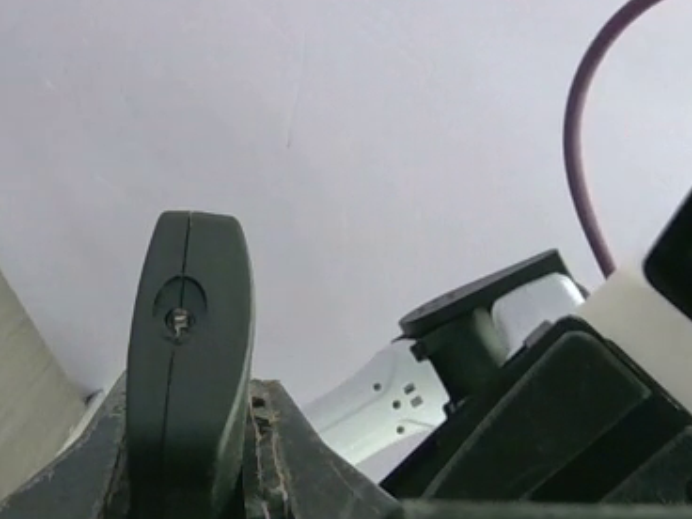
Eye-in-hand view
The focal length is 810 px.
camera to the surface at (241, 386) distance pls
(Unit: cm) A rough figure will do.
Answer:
9 cm
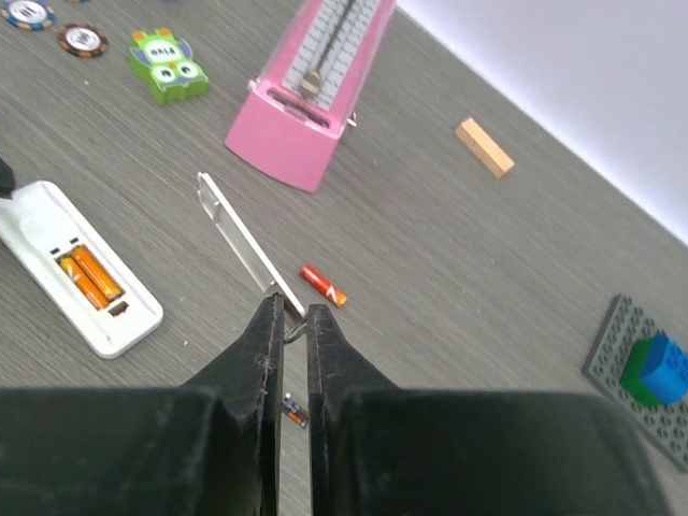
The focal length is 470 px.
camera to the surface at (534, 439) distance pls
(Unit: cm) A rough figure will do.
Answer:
3 cm
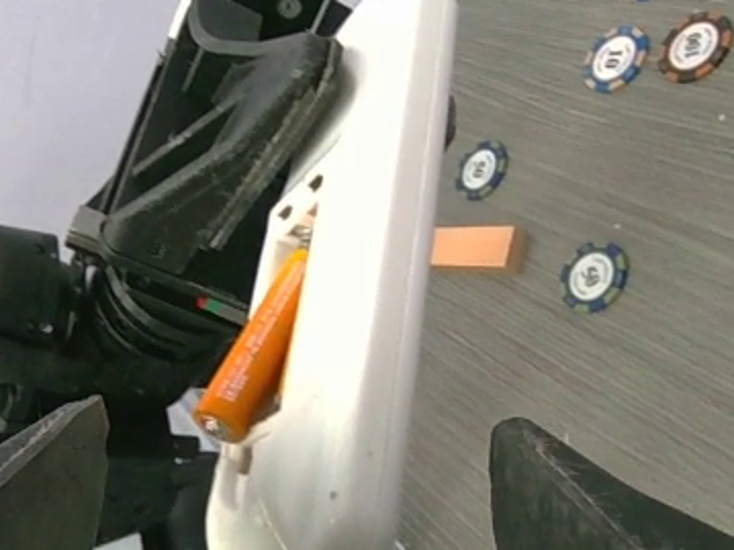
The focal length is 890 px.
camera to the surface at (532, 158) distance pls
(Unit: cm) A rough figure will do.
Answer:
55 cm
